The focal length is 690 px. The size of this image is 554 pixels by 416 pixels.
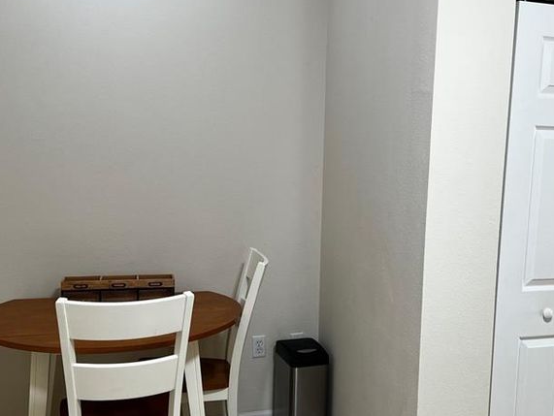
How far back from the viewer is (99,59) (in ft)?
10.5

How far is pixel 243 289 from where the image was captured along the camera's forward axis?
3160 mm

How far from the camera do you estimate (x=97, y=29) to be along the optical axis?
3.17m

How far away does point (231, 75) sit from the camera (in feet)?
10.9

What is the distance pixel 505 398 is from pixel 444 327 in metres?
0.37

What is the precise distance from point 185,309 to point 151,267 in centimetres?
103

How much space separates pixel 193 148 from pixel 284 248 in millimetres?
658

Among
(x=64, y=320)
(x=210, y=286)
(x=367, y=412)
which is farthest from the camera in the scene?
(x=210, y=286)

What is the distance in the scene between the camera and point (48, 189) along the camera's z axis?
3.19 metres

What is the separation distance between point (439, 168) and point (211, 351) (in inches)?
65.8

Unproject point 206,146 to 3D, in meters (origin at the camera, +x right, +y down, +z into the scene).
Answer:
(-0.33, -0.28, 3.33)

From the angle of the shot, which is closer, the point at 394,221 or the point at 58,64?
the point at 394,221

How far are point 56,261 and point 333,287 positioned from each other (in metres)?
1.26

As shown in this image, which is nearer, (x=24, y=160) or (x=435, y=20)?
(x=435, y=20)

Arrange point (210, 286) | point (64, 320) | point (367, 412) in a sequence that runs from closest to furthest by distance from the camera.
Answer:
point (64, 320), point (367, 412), point (210, 286)

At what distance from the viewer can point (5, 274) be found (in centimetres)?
318

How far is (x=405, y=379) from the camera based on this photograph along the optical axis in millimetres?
2441

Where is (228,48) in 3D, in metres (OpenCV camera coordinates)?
(-0.22, -0.74, 3.31)

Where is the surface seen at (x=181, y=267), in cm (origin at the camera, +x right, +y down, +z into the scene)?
(-45, 28, 335)

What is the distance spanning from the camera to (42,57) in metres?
3.13

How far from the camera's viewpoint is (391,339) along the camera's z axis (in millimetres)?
2564

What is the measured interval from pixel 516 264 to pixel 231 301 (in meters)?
1.29

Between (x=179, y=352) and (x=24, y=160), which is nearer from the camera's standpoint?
(x=179, y=352)
